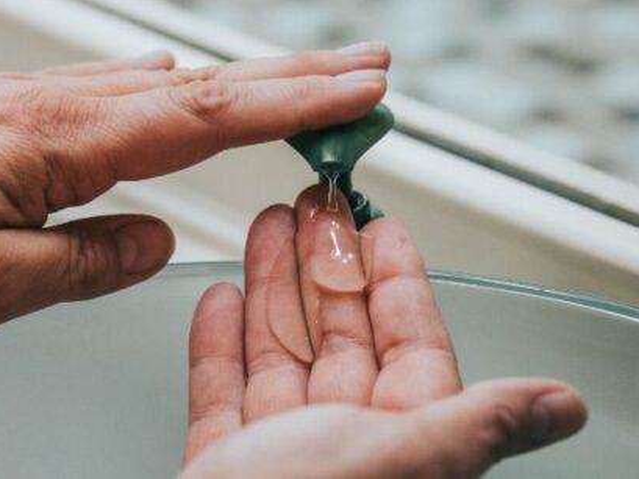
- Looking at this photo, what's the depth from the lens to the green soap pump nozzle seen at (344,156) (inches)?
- About 23.4 inches from the camera.
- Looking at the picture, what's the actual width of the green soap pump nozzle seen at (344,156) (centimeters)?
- I'd say 2.9 centimeters.
